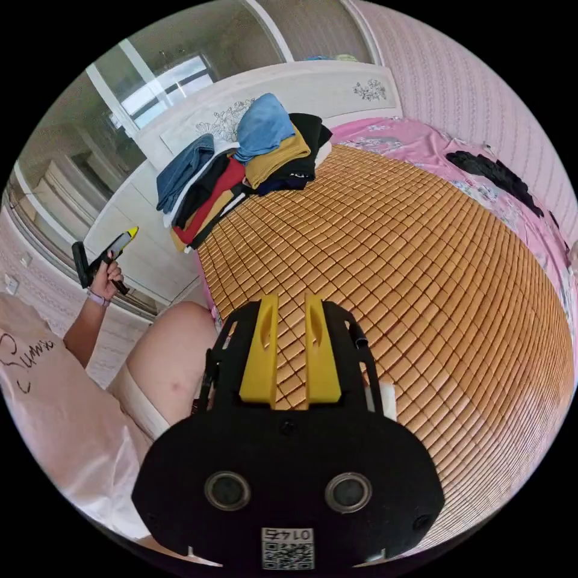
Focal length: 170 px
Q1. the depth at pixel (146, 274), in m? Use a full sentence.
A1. The estimated depth of pixel (146, 274) from the camera is 1.091 m.

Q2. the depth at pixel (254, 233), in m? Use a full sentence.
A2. The estimated depth of pixel (254, 233) from the camera is 0.519 m.

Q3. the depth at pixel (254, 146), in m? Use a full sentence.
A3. The estimated depth of pixel (254, 146) from the camera is 0.444 m.

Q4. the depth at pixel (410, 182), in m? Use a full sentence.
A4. The estimated depth of pixel (410, 182) from the camera is 0.426 m.

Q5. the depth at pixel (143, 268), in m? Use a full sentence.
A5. The estimated depth of pixel (143, 268) from the camera is 1.035 m.

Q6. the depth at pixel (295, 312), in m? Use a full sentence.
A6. The estimated depth of pixel (295, 312) from the camera is 0.352 m.

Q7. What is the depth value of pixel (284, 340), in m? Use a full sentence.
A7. The distance between the lens and pixel (284, 340) is 0.333 m.

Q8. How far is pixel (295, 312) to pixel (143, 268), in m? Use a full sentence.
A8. Going straight from pixel (295, 312) to pixel (143, 268) covers 1.387 m.

